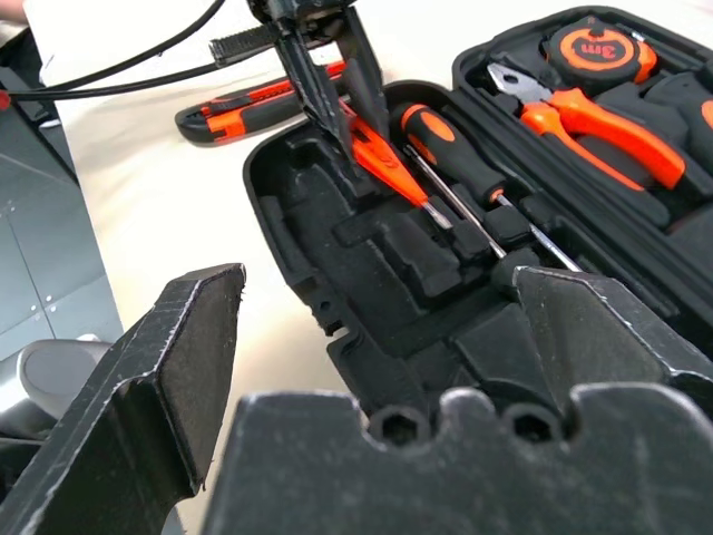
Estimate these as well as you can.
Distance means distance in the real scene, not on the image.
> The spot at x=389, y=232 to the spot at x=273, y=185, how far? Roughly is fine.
82 millimetres
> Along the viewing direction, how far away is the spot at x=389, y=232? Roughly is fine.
223 millimetres
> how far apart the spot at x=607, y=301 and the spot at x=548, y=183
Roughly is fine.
172 millimetres
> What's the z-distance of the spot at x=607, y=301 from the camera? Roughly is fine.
70 millimetres
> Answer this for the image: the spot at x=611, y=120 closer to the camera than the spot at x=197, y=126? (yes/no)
yes
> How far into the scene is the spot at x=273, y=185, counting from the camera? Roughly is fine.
262 millimetres
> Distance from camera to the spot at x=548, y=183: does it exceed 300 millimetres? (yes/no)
no
